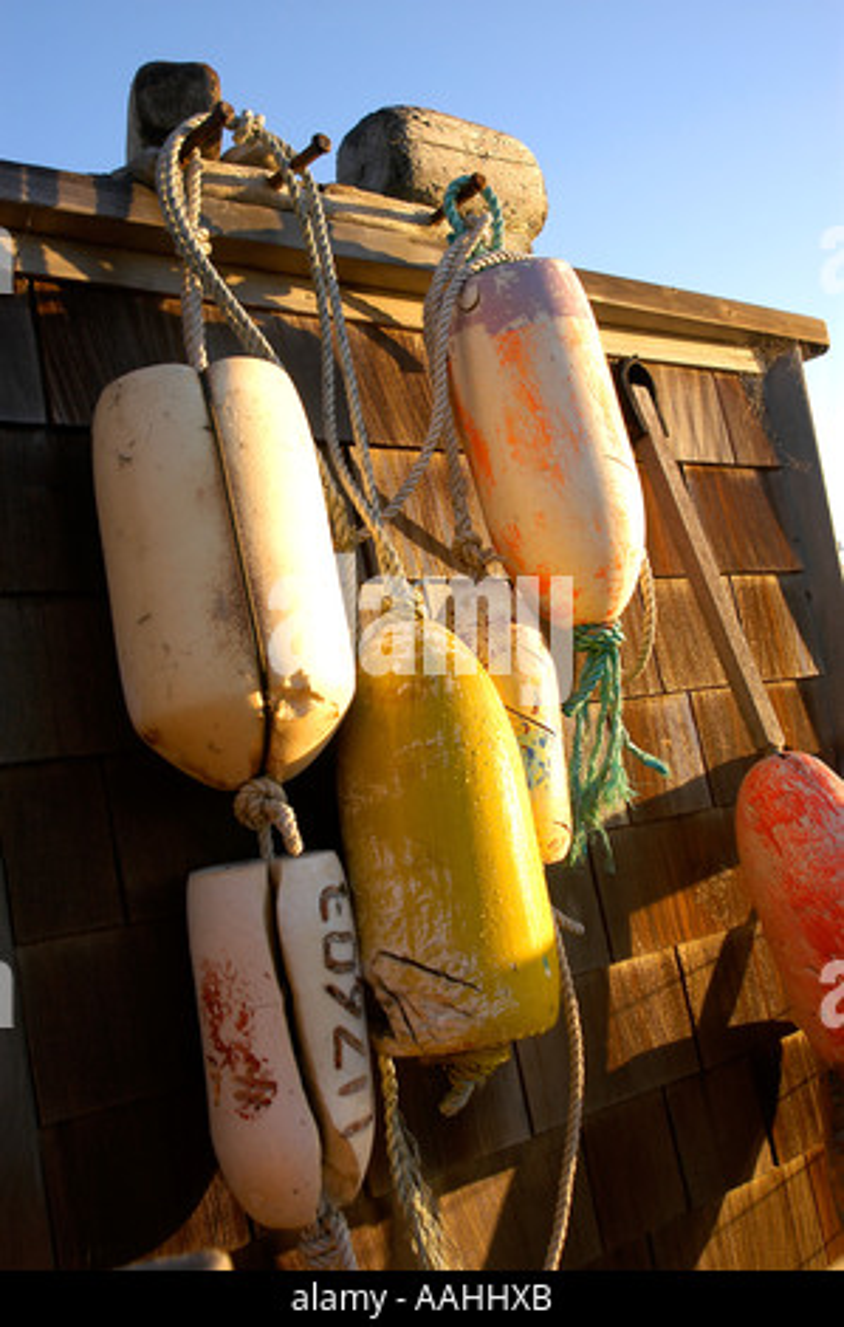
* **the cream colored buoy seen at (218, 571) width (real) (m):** 0.15
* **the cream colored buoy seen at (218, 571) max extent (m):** 0.28
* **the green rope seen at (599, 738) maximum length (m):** 0.19
